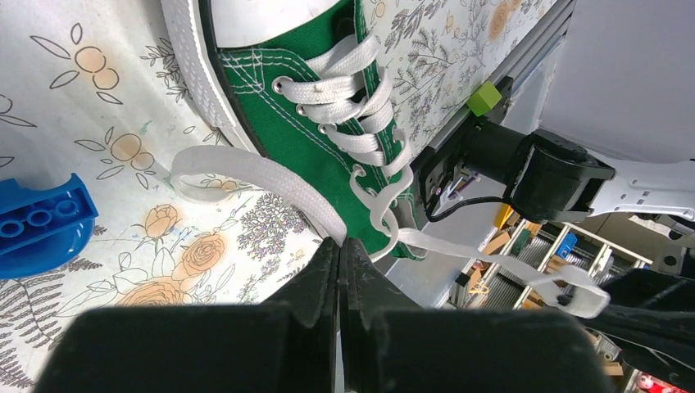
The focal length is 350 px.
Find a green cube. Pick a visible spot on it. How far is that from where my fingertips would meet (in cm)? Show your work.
Where the fingertips would meet: at (344, 244), depth ≈ 14.9 cm
Green cube: at (486, 97), depth ≈ 39.9 cm
Forward = object depth − fingertip depth = 39.9 − 14.9 = 25.0 cm
Right of the fingertips ≈ 15.8 cm
Down from the fingertips ≈ -13.5 cm
Distance = √(forward² + right² + down²) = √(25.0² + 15.8² + (-13.5)²) = 32.5 cm
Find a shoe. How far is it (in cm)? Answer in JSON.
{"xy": [307, 85], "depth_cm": 14.4}
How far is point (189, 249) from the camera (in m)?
0.20
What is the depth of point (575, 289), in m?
0.18
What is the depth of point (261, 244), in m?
0.25
